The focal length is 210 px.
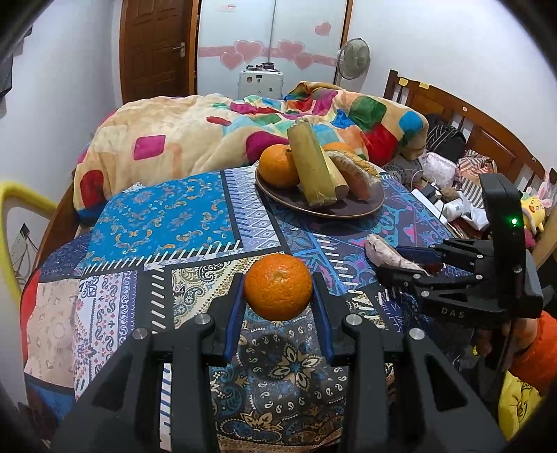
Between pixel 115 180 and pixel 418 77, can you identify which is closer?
pixel 115 180

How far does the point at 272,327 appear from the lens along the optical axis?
0.529ft

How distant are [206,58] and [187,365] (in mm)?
2183

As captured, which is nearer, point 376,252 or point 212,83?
point 376,252

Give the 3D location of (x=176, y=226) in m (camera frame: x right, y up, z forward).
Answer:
(-0.125, -0.002, 0.240)

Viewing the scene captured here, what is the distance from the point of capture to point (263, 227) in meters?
0.253

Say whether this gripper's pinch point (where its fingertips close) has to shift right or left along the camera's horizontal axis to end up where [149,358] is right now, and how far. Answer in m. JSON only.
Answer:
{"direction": "left", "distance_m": 0.045}

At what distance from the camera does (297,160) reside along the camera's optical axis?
252 mm

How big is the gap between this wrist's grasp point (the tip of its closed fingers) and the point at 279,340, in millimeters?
61

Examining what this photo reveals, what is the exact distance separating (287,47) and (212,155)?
6.233ft

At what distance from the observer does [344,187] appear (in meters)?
0.267

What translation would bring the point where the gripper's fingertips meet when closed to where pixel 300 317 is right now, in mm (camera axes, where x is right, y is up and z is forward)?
(18, -44, 40)

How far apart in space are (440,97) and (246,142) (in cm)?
141.4

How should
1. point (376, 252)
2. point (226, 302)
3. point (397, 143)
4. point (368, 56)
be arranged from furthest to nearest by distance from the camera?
point (368, 56) → point (397, 143) → point (376, 252) → point (226, 302)

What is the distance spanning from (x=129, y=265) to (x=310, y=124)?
0.270 metres

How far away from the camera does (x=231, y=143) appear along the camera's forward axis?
19.17 inches

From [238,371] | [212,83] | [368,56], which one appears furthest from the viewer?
[212,83]

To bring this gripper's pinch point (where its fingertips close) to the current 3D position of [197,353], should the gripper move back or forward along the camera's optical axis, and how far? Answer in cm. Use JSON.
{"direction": "back", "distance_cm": 7.3}

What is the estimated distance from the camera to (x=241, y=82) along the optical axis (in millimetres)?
1447

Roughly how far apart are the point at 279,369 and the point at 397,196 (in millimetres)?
330

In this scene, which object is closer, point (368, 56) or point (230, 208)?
point (230, 208)

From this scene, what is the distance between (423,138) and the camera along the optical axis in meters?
0.660

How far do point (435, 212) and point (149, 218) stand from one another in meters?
0.789

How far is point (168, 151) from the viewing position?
18.47 inches

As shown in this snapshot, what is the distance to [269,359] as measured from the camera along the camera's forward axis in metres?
0.140

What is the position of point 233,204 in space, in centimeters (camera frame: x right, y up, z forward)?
(-6.1, 2.7, 27.9)

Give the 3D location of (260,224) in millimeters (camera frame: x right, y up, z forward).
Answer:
(-23, 1, 256)
